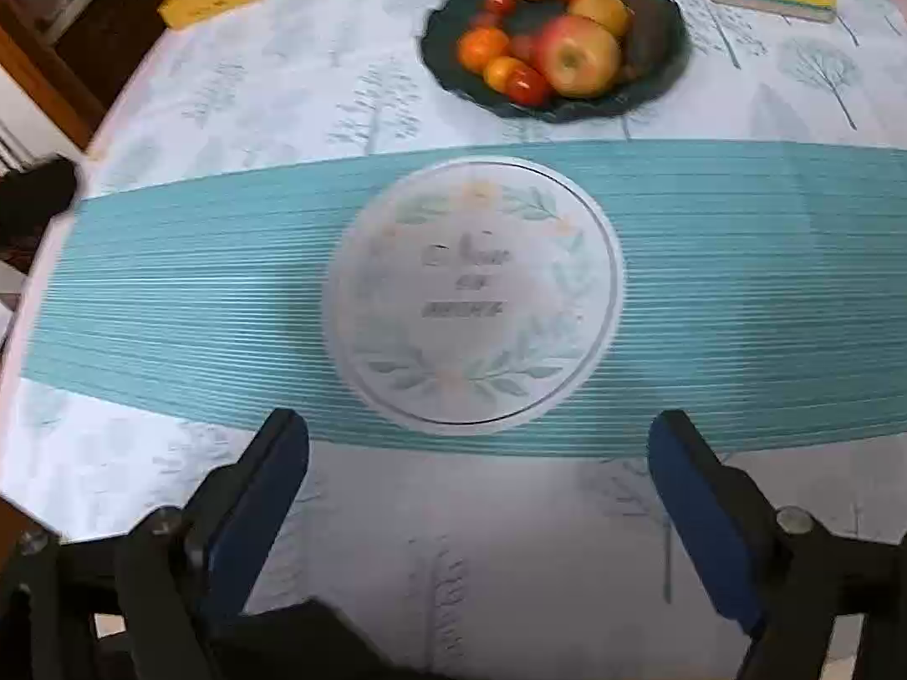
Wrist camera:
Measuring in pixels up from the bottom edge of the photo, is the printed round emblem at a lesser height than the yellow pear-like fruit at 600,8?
Yes.

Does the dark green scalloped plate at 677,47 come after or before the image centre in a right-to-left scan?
Before.

